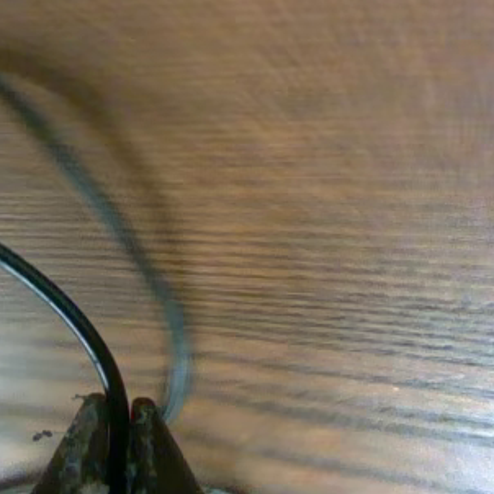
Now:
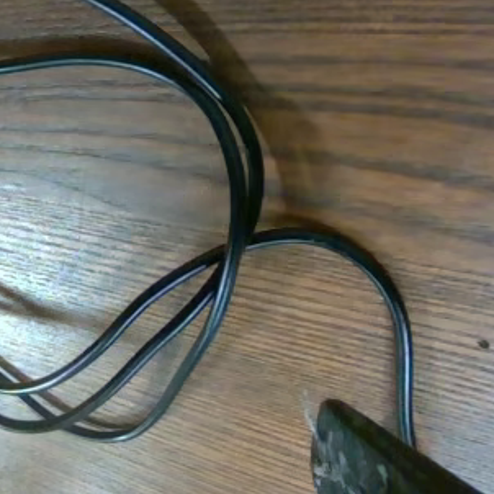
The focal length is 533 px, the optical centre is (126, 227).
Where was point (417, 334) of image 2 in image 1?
out of view
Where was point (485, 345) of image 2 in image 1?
out of view
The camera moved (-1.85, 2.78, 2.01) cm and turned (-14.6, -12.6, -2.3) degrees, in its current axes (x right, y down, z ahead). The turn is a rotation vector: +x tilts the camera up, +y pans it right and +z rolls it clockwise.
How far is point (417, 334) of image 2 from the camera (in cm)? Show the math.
Same point in image 1: out of view, so can't triangulate
Depth by eye ≈ 11.6 cm
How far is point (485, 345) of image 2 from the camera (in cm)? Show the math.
Same point in image 1: out of view, so can't triangulate
Depth by eye ≈ 11.0 cm
